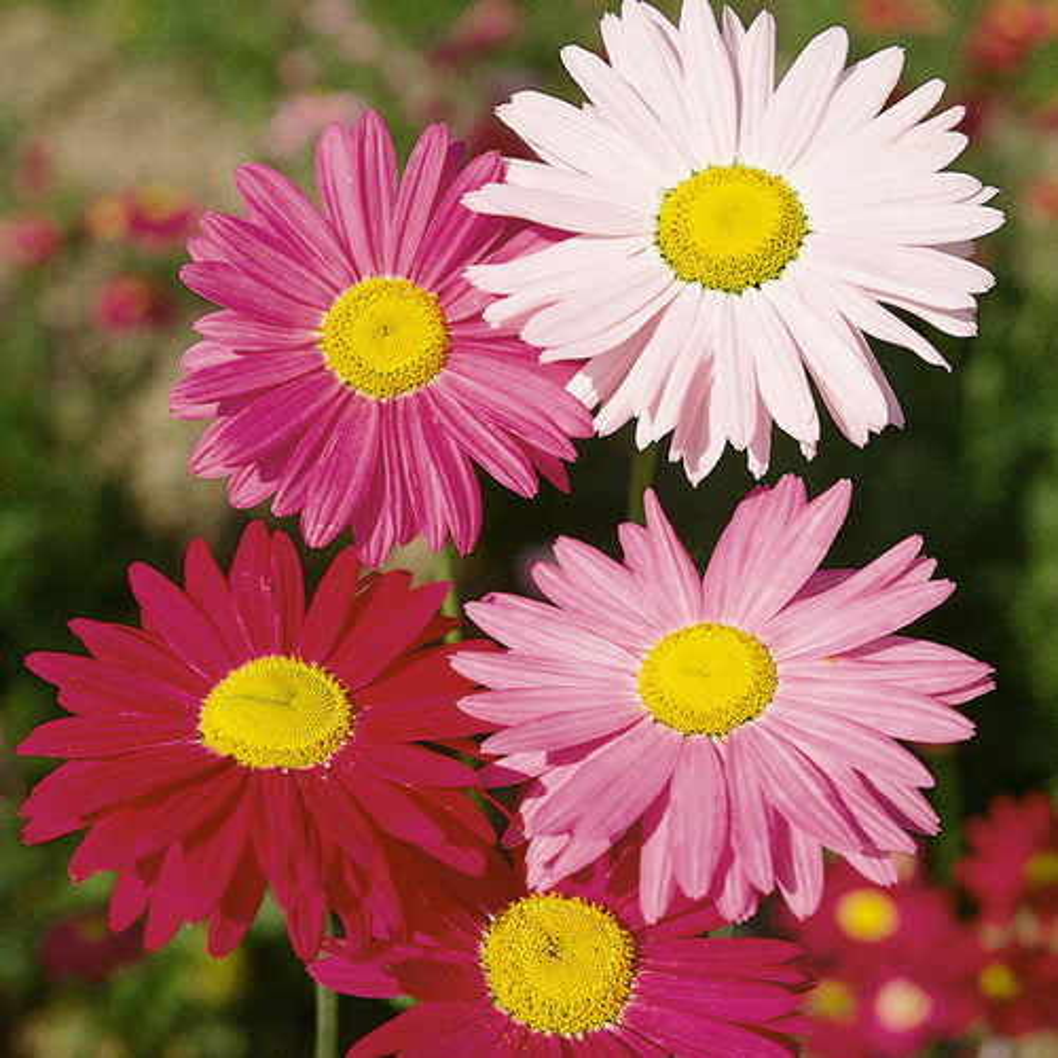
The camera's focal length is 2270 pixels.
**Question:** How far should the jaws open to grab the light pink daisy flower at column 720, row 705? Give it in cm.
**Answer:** 6.7 cm.

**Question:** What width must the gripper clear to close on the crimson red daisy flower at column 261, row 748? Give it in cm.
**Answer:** 6.0 cm.

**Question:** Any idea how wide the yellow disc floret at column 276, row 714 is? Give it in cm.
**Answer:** 2.0 cm.

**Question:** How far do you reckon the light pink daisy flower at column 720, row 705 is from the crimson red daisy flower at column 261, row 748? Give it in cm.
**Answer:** 6.1 cm.

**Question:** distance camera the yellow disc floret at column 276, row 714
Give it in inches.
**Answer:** 11.8 in.

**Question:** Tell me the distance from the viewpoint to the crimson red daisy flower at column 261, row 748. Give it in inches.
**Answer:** 11.9 in.

